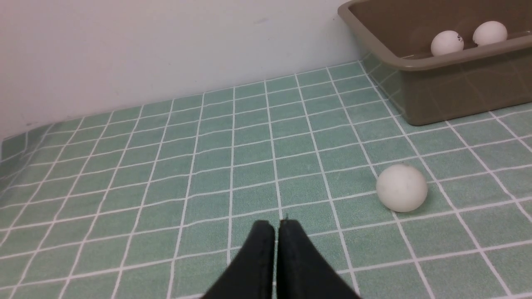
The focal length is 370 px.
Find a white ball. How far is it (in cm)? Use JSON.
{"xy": [401, 182], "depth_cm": 30.4}
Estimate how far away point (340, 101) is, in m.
0.471
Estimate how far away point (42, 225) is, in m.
0.383
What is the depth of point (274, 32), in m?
0.519
